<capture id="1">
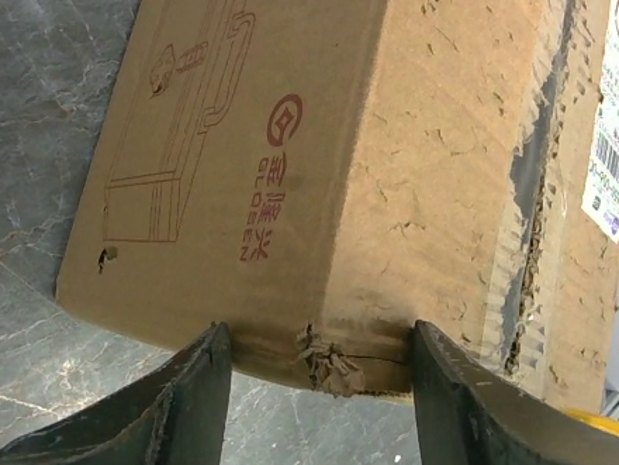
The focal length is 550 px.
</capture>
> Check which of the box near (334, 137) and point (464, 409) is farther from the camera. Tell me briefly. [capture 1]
The box near (334, 137) is further away.
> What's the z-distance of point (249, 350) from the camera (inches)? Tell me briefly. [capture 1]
Somewhere near 5.4 inches.
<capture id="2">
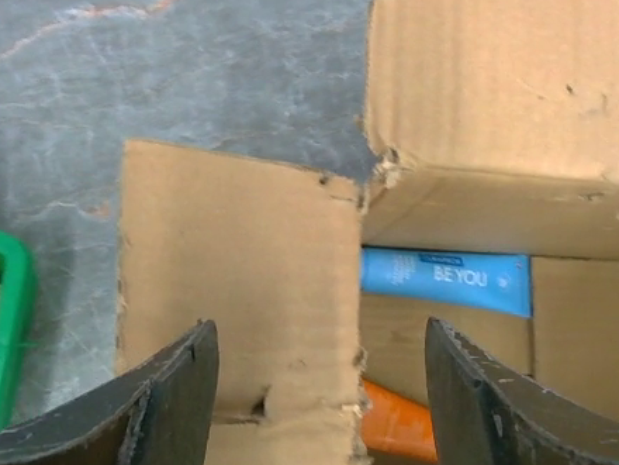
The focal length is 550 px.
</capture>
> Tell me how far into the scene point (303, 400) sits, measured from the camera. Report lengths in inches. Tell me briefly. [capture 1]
Around 14.4 inches.
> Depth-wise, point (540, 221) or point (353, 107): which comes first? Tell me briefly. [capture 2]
It's point (540, 221).
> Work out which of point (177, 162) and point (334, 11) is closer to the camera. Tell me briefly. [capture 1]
Point (334, 11), by the look of it.
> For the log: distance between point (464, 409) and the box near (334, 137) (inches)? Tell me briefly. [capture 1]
Best guess: 2.9 inches.
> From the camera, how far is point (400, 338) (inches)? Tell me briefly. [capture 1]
5.5 inches or so.
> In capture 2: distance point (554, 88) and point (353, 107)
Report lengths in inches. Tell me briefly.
Estimated: 8.2 inches.
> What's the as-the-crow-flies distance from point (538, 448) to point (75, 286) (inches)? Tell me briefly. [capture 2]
Around 14.3 inches, point to point.
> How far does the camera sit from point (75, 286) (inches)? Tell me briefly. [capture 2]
14.9 inches, roughly.
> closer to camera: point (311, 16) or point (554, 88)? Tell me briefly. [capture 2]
Point (554, 88) is closest.
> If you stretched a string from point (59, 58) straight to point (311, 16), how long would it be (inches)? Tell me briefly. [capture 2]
About 7.4 inches apart.
